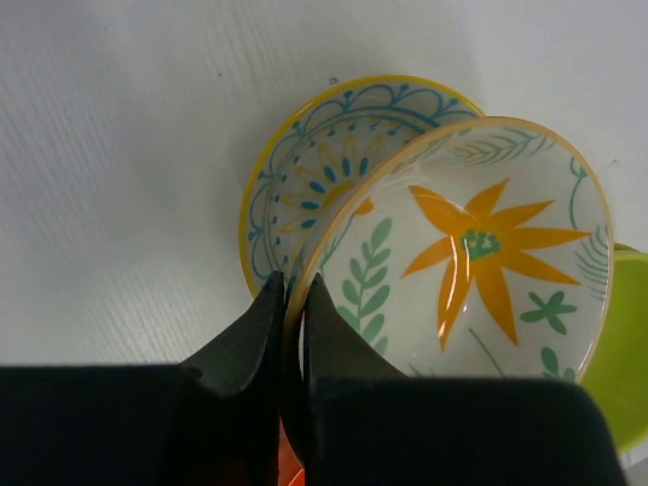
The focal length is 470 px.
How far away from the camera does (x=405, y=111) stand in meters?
0.194

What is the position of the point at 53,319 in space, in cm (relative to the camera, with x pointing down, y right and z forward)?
(3.5, -12.3, 21.2)

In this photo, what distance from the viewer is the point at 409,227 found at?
16.9 centimetres

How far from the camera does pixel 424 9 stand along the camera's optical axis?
226mm

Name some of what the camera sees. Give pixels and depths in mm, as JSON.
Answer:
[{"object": "flower bowl", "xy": [470, 252], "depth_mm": 178}, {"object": "blue-patterned bowl", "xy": [312, 173], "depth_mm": 218}]

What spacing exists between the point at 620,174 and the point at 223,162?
238mm

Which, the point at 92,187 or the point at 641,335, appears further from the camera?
the point at 641,335

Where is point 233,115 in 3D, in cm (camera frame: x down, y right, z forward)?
(-5.8, -4.1, 21.3)

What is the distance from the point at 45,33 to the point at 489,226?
0.189m

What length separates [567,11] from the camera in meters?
0.248

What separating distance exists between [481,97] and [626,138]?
0.346ft

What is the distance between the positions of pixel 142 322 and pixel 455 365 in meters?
0.144

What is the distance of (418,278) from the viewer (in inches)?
6.95

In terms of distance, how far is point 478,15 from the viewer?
23.4 centimetres

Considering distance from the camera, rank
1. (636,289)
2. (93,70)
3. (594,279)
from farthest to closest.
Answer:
(636,289)
(93,70)
(594,279)

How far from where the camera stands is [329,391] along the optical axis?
0.036m

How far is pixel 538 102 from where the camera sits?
0.256 m
